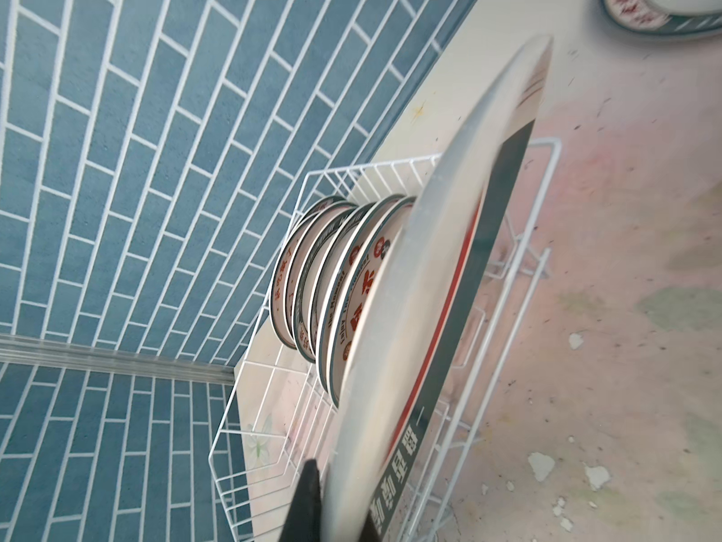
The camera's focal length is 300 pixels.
**Question:** Tell me the distance from the camera to point (x=150, y=195). Tell me briefly.
**Answer:** I'd say 45.7 centimeters.

**Question:** What's the camera's distance to point (x=649, y=28)? Tell me briefly.
**Answer:** Looks like 29.6 centimeters.

**Question:** So how far is point (x=340, y=40) from point (x=10, y=396)? Tell me briefly.
**Answer:** Around 75.9 centimeters.

**Question:** Could you estimate how far point (x=676, y=144) is from the camera? Tell me briefly.
**Answer:** Depth: 27.5 centimeters.

